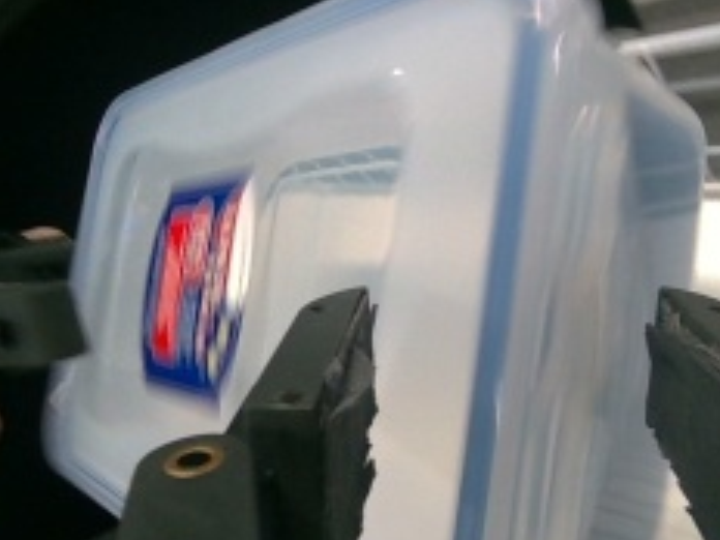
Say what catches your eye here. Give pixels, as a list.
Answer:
- container (420, 243)

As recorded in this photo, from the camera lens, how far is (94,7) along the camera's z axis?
1134 millimetres

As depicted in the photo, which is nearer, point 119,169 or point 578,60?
point 578,60

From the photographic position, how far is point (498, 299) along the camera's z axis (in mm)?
89

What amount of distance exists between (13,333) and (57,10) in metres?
1.031

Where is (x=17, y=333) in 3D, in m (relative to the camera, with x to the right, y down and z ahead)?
(-0.102, 0.020, 0.219)

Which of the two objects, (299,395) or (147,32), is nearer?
(299,395)

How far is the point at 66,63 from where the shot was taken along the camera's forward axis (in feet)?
3.677

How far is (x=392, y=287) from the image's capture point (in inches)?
4.24

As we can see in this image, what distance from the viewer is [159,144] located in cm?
21.8

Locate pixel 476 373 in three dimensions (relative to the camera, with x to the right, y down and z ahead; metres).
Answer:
(0.016, 0.014, 0.088)

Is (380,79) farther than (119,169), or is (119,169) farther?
(119,169)

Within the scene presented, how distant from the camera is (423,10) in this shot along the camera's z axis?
0.121m

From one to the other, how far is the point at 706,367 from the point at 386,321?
0.048 metres

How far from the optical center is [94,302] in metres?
0.234

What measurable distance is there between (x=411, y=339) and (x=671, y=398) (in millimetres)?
38

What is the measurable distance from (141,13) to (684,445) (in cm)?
124.4

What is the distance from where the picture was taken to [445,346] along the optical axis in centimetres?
9.3
